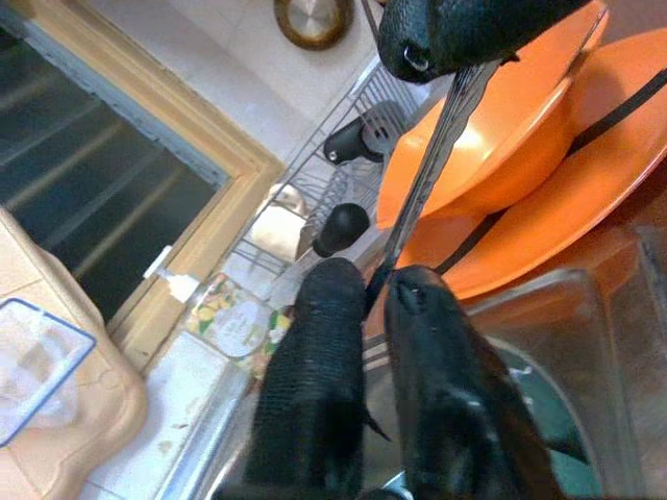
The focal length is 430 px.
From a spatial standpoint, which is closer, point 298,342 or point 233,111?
point 298,342

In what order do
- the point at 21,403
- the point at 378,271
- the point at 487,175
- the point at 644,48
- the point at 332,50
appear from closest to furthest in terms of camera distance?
the point at 378,271 < the point at 487,175 < the point at 644,48 < the point at 21,403 < the point at 332,50

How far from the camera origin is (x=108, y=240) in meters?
0.65

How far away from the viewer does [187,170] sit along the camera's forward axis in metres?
0.78

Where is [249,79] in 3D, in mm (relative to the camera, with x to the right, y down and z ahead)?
(-182, -360, 869)

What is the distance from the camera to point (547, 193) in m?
0.26

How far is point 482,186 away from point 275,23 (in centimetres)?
71.5

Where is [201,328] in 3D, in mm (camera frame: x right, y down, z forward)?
(-147, 83, 456)

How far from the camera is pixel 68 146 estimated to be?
0.69 m

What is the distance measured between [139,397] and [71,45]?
2.080 feet

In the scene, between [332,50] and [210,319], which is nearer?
[210,319]

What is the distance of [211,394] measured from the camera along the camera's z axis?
53.9cm

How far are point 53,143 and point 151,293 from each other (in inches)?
12.66

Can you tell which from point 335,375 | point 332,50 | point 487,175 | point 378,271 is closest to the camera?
point 335,375

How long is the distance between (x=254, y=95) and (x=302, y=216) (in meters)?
0.41

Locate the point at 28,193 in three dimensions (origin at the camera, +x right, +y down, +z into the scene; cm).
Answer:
(-46.1, -8.9, 62.1)

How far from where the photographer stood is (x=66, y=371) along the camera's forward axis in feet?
1.40

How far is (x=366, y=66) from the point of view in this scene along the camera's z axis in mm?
825

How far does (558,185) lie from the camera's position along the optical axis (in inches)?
10.24

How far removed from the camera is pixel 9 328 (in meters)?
0.43

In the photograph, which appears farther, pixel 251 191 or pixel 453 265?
pixel 251 191

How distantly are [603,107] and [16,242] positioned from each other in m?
0.62

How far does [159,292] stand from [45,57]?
19.71 inches
